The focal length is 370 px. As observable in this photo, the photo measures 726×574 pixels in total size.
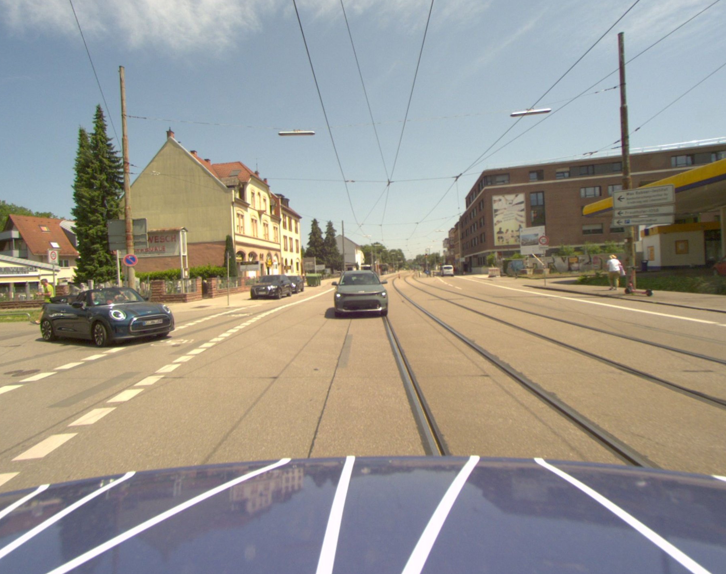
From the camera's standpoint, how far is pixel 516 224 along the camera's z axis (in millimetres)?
60748

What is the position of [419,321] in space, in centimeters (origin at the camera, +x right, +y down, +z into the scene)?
(170, 103, 1126)

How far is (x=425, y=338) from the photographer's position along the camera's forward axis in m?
8.57

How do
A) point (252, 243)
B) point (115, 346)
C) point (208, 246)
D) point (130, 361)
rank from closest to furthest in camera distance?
point (130, 361) → point (115, 346) → point (208, 246) → point (252, 243)

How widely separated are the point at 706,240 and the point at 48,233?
2977 inches

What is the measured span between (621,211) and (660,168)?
5390cm

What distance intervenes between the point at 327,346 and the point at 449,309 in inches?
268

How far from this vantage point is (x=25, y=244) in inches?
1976

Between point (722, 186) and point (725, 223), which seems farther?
point (725, 223)

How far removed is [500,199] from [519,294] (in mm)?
46278

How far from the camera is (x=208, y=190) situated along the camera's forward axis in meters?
36.4

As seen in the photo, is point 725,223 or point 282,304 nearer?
point 282,304

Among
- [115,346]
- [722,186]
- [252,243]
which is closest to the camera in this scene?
[115,346]

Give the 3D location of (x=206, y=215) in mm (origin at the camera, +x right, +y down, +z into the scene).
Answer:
(-16048, -7281, 36581)

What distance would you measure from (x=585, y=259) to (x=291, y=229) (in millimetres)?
39980

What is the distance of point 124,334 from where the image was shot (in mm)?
8257

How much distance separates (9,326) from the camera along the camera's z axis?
14701 mm

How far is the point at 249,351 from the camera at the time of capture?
7957 mm

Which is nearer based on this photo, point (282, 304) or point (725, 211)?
point (282, 304)

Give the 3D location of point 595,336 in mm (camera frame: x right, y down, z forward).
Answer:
(4934, 1040, 8033)

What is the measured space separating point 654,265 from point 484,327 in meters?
30.5

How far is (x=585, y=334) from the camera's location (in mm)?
8227

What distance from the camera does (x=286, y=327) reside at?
11.4 meters
